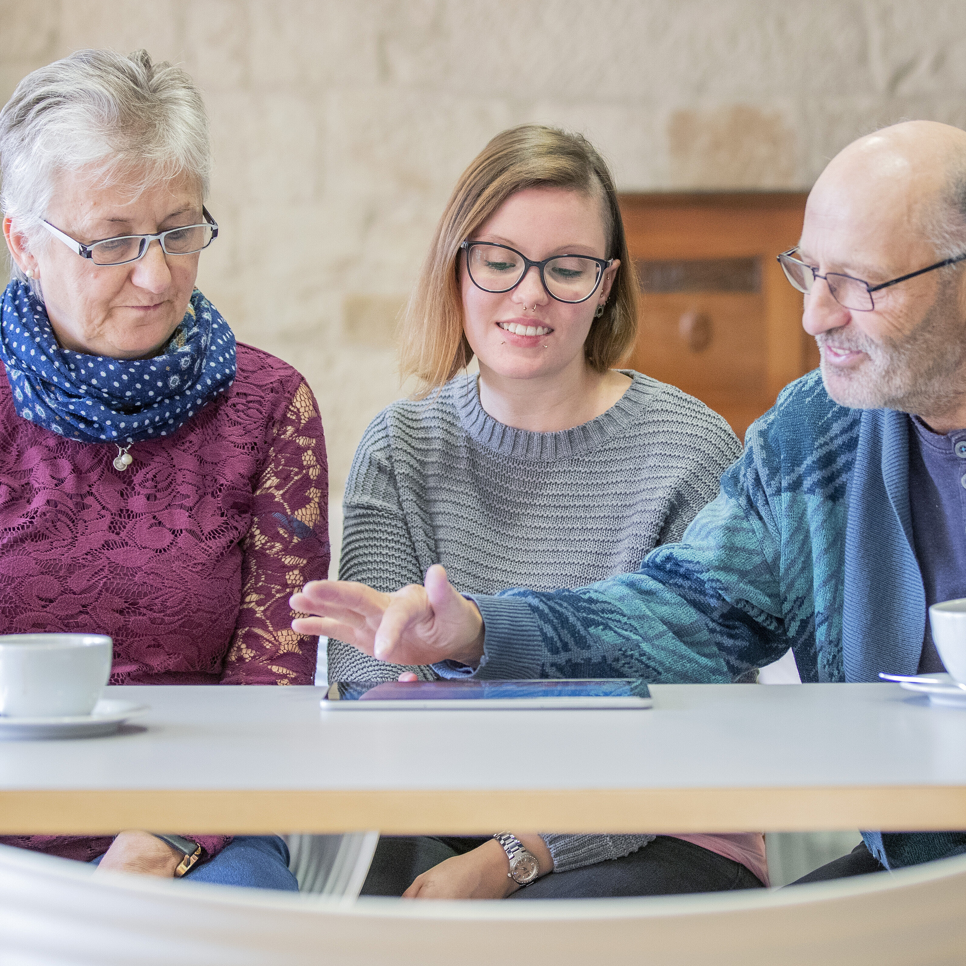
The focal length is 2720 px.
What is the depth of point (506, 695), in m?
1.84
